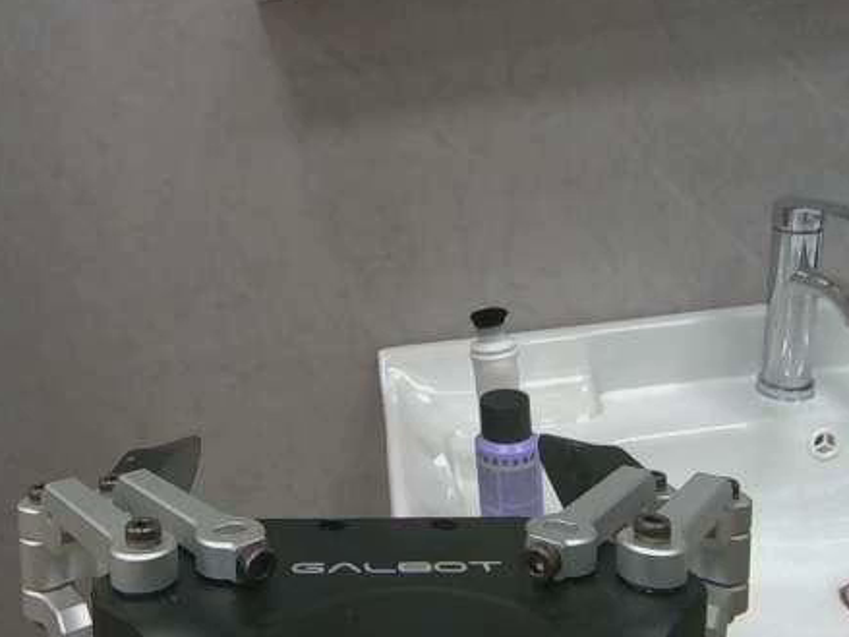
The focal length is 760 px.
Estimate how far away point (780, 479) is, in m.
0.70
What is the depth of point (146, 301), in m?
0.81
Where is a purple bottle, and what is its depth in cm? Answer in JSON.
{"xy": [507, 459], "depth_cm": 51.2}
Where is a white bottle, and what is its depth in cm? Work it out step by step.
Pixel: (494, 353)
Edge pixels: (470, 354), (518, 346)
Apparent size = √((518 − 470)² + (354 − 346)²) = 49 px
Physical size ≈ 4.0 cm
Depth = focal length × physical size ÷ apparent size = 760 × 4.0 ÷ 49 = 62.0 cm
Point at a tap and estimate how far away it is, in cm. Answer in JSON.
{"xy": [799, 285], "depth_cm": 69.9}
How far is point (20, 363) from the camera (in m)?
0.83
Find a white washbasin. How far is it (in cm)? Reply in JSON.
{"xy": [662, 388], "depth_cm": 78.3}
